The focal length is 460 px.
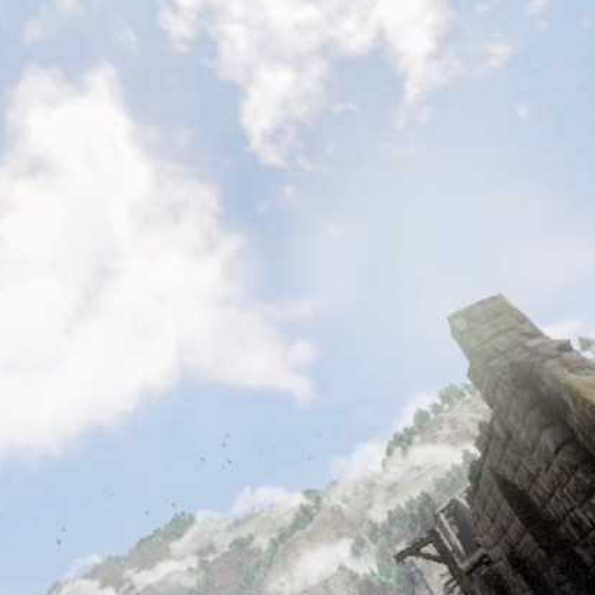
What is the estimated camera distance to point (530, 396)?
28.7 ft

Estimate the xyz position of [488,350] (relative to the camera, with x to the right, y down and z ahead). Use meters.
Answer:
(3.72, 0.99, 9.38)

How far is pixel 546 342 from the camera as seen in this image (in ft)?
27.1

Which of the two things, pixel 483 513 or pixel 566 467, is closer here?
pixel 566 467

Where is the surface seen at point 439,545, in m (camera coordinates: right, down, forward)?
(4.11, 7.17, 14.35)

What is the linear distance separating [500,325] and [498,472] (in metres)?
4.96

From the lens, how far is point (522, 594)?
16739mm

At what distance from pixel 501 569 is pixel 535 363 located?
13093mm

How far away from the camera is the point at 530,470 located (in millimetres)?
10729

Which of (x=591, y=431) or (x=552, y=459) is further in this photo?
(x=552, y=459)

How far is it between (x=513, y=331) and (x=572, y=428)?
6.69 ft

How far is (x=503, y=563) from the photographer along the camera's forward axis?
1706 cm

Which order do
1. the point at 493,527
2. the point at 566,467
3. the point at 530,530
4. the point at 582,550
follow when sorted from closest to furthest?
the point at 566,467, the point at 582,550, the point at 530,530, the point at 493,527

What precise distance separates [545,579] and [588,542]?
4.78m

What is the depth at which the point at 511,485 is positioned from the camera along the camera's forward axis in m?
12.9

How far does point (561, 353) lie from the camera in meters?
8.01

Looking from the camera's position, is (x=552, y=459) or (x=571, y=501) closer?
(x=552, y=459)

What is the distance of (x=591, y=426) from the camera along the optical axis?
762 cm

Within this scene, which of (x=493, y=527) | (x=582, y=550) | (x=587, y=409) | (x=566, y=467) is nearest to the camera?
(x=587, y=409)

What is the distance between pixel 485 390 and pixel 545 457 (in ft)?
5.07

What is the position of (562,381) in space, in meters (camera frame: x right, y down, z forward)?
(4.21, 1.31, 7.74)

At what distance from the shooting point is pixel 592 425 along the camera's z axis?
24.8 ft

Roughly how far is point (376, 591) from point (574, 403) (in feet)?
243
